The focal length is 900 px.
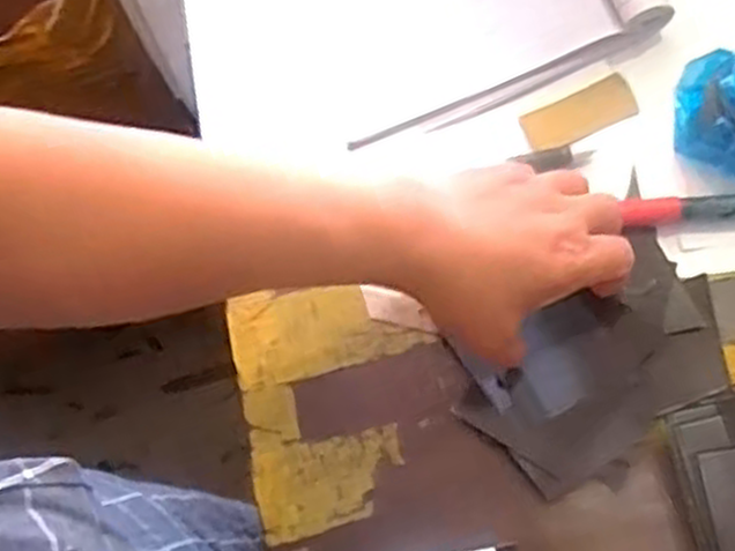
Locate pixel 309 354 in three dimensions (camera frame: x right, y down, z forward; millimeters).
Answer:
(-32, 46, 513)

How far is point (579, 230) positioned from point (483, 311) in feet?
0.220

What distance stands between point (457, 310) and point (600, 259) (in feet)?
0.268

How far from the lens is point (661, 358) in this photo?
48.9cm

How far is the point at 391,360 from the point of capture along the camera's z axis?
1.659ft

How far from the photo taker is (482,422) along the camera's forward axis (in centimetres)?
48.9

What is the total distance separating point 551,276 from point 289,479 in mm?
182

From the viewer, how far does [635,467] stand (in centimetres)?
47.2

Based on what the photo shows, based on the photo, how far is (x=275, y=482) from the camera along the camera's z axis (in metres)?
0.488

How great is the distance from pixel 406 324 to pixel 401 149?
11.3cm

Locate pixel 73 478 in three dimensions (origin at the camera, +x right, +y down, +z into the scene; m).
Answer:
(-0.086, 0.061, 0.271)

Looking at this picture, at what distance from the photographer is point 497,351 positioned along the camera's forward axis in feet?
1.459

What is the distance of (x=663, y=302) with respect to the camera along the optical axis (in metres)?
0.502

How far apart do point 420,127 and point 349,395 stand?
0.565ft

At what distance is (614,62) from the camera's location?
55.9 centimetres

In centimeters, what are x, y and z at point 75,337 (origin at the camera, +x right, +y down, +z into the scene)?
(-41.0, 9.4, 131.9)

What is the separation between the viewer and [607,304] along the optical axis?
499mm

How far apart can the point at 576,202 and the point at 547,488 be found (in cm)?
15.3
